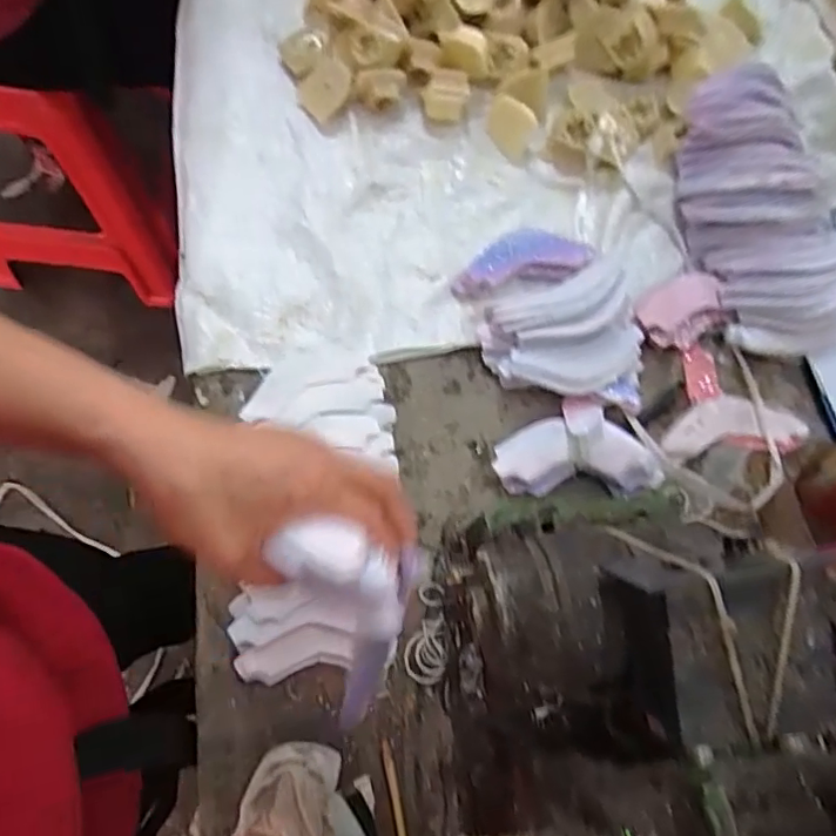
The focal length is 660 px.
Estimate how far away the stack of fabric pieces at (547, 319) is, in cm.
54.6
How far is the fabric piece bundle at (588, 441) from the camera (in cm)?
53.5
